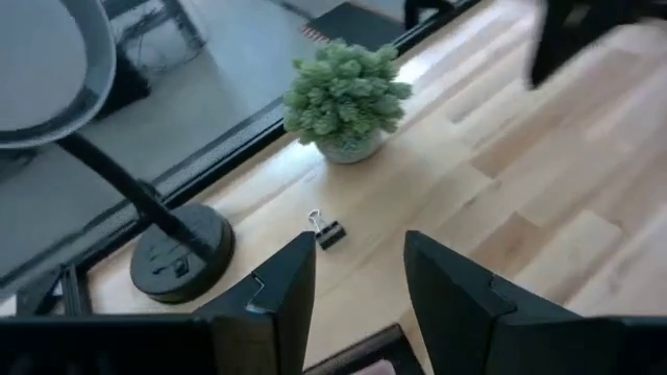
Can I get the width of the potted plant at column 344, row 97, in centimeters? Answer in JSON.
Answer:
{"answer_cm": 14.0}
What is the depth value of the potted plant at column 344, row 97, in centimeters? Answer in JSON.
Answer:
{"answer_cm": 36.5}
